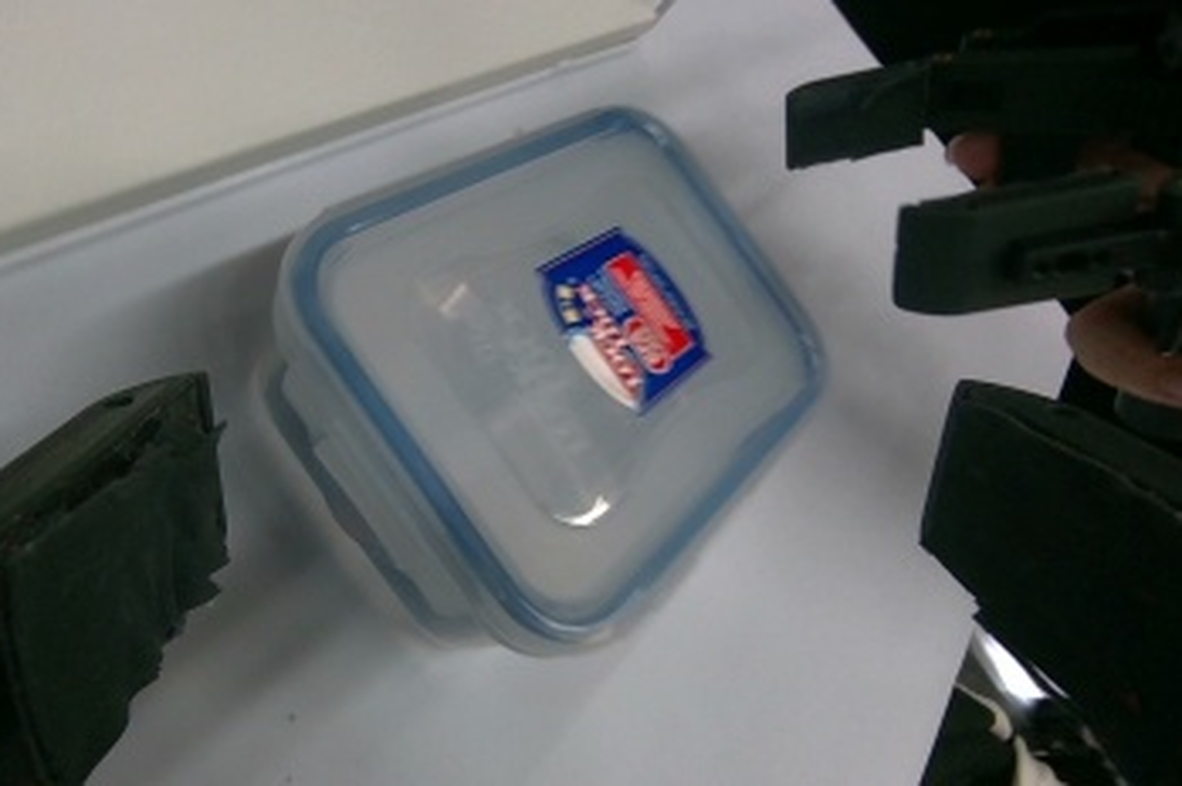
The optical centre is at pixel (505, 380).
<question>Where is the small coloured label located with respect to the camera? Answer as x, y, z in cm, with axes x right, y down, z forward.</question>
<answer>(2.5, -1.4, 15.7)</answer>
